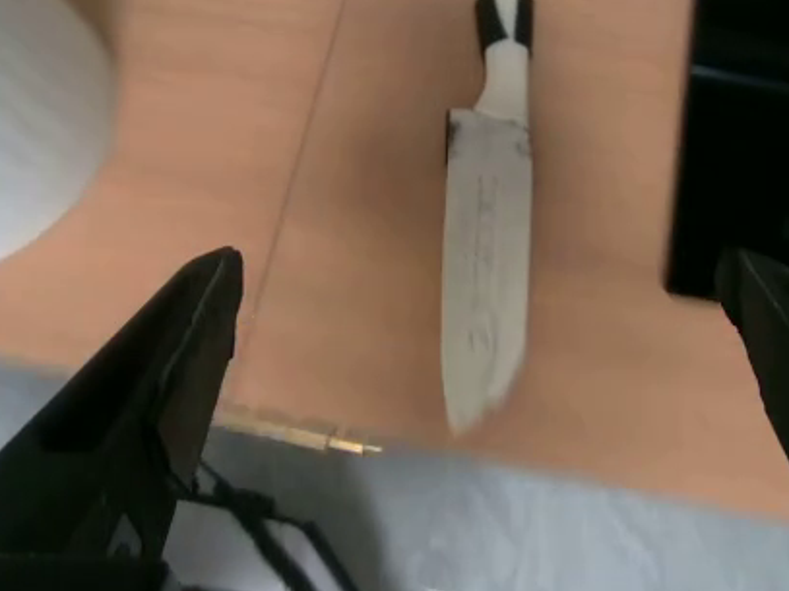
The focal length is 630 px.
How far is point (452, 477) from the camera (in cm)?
104.6
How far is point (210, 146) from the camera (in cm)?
34.7
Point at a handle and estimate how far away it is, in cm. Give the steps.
Position in the image: (506, 4)
Edges: (477, 28), (532, 28)
Size in pixels = 532 - 477 = 55 px
True size ≈ 3.1 cm
Distance = focal length * true size / size in pixels = 630 * 3.1 / 55 = 35.5 cm
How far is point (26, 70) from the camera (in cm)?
27.3
